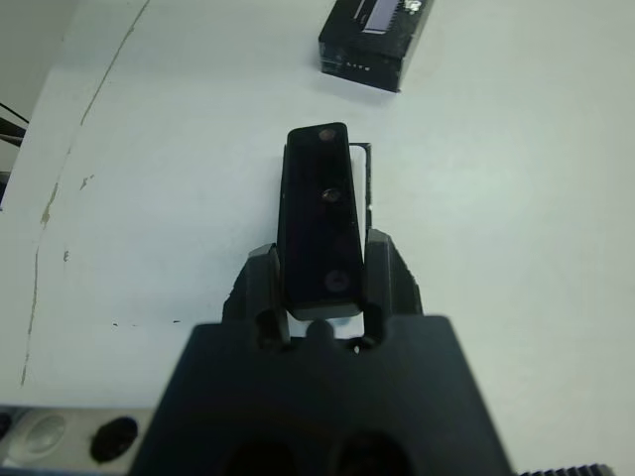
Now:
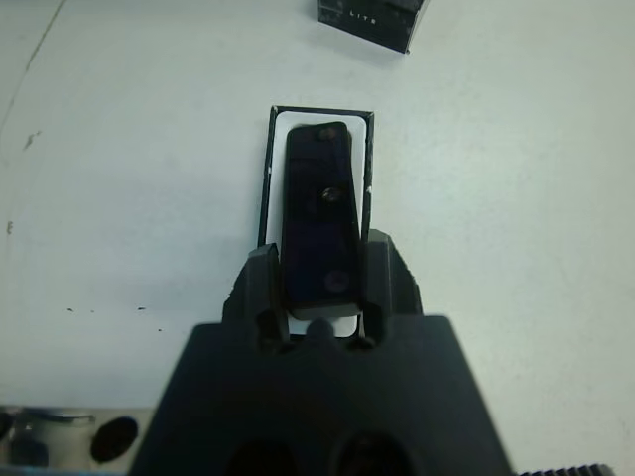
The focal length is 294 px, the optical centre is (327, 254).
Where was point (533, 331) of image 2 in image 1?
[535, 335]
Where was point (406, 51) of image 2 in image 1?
[398, 90]
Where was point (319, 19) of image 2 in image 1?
[323, 70]
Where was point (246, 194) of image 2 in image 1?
[263, 219]
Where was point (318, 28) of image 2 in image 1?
[321, 77]
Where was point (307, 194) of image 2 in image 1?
moved
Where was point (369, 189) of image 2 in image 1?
[370, 207]
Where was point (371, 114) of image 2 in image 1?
[369, 144]
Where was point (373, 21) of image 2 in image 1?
[367, 69]
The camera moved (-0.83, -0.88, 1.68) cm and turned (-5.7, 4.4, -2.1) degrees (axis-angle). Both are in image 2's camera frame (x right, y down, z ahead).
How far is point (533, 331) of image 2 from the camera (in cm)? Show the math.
In image 1: (535, 335)
Lens distortion: small
With the camera's turn undone = (535, 335) rotated by (5.7, -4.4, 2.1) degrees = (496, 308)
Parallax in x = 496 - 533 = -37 px
Pixels from centre = 496 - 327 = 169 px
Depth = (focal length * move right - pixels from centre * move ahead) / parallax = (294 * (-0.83) - 169 * 1.68) / (-37) = (-244.02 - 283.92) / (-37) = -527.94 / (-37) = 14.3 cm
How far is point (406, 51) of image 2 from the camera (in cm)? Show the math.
In image 1: (398, 90)
Lens distortion: small
With the camera's turn undone = (398, 90) rotated by (5.7, -4.4, 2.1) degrees = (385, 55)
Parallax in x = 385 - 406 = -21 px
Pixels from centre = 385 - 327 = 58 px
Depth = (focal length * move right - pixels from centre * move ahead) / parallax = (294 * (-0.83) - 58 * 1.68) / (-21) = (-244.02 - 97.44) / (-21) = -341.46 / (-21) = 16.3 cm
